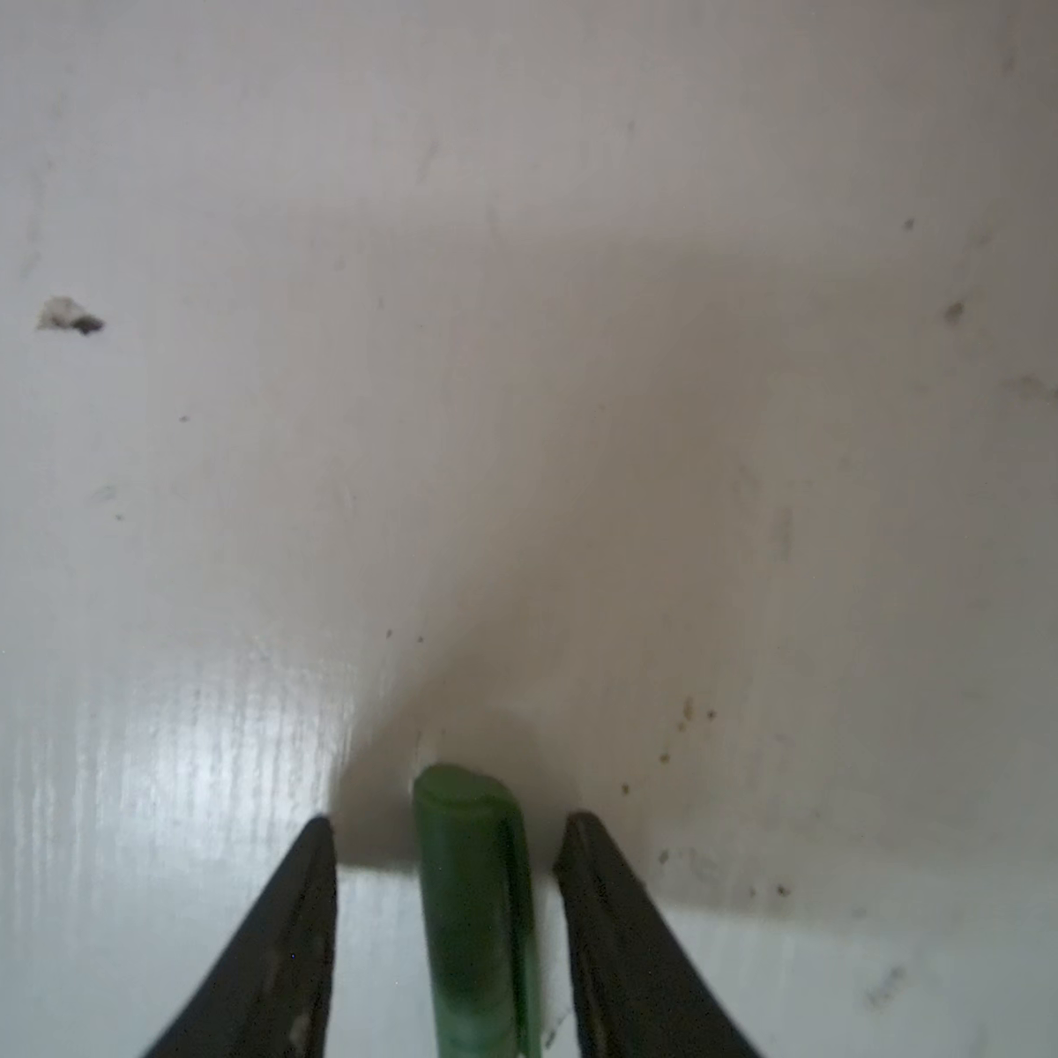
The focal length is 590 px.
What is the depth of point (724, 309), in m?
0.083
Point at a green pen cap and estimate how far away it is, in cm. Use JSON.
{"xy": [478, 894], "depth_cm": 9.0}
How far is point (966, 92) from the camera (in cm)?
7.7
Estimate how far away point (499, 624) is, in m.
0.092
